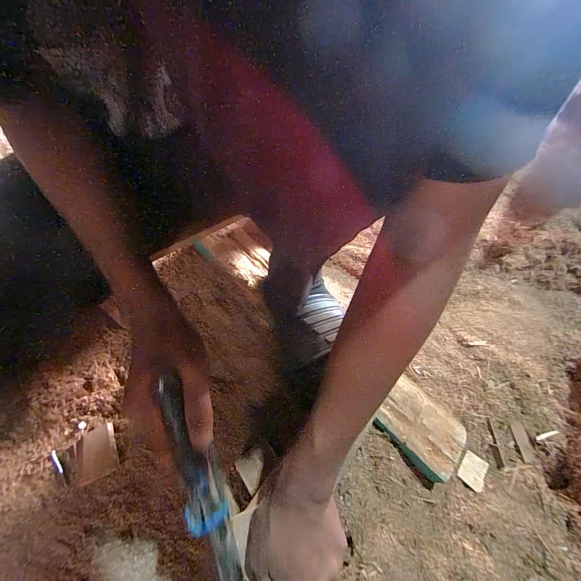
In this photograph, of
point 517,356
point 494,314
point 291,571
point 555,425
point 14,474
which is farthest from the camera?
point 494,314

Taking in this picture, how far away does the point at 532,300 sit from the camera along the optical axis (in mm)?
564

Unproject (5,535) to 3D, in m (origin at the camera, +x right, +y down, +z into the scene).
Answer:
(-0.340, 0.293, 0.342)

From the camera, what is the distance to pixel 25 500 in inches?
14.17

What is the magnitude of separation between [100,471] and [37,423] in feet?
0.392

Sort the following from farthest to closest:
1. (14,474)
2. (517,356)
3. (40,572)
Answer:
(517,356) > (14,474) > (40,572)

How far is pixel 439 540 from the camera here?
0.349 m

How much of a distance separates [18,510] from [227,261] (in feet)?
1.375

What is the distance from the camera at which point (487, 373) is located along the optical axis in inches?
18.02

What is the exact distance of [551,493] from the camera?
1.256 feet

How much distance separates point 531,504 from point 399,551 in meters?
0.196

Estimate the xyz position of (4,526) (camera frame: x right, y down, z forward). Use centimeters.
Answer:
(-34.5, 28.5, 34.5)

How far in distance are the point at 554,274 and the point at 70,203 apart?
0.838 metres

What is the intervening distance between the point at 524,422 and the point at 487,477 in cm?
10.7

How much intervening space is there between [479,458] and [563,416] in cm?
15.6

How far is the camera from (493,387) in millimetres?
447

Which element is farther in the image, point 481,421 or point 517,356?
point 517,356

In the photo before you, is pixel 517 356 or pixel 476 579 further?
pixel 517 356

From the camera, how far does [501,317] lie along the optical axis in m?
0.528

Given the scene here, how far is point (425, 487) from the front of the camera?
37.7cm

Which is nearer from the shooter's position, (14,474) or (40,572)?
(40,572)

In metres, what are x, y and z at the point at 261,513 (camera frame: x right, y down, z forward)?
(-0.026, 0.206, 0.265)

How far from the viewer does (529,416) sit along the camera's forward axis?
0.434m
